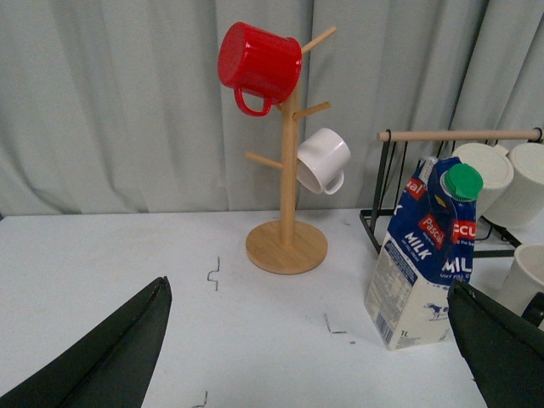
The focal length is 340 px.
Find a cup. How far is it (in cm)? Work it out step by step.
Pixel: (324, 155)
Endpoints: (321, 192), (325, 128)
Span in the image = √((325 - 321)² + (192 - 128)²) = 64 px
Actual span ≈ 8.8 cm
Distance from the camera = focal length · actual span / span in the image = 340 · 8.8 / 64 = 46.8 cm
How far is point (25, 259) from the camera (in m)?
0.510
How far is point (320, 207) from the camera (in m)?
0.634
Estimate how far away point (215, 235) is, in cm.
56.4
